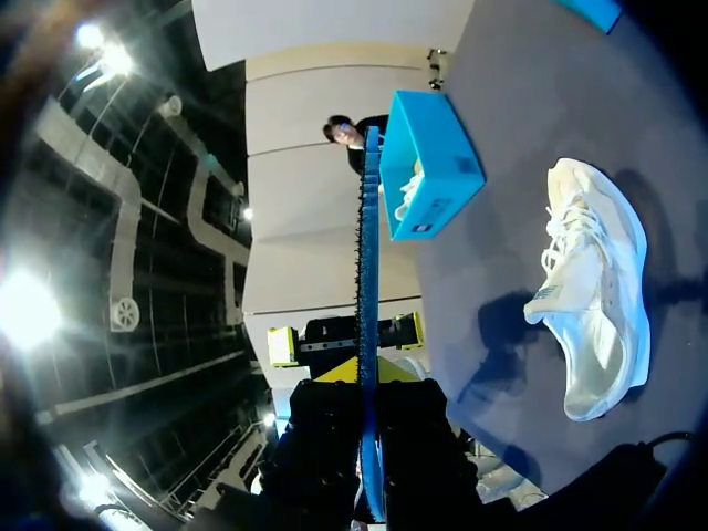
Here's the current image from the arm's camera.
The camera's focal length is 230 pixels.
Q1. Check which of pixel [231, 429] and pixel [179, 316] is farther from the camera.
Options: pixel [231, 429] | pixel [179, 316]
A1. pixel [231, 429]

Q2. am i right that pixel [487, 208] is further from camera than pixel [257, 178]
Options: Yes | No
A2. No

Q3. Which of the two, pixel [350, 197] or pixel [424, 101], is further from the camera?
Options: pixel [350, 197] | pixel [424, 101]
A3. pixel [350, 197]

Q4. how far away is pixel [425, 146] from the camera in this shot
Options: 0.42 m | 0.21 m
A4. 0.42 m

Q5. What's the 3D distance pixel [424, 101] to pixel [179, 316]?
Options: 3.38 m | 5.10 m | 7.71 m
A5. 5.10 m

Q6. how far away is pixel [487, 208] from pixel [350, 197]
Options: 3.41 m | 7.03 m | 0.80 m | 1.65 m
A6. 1.65 m

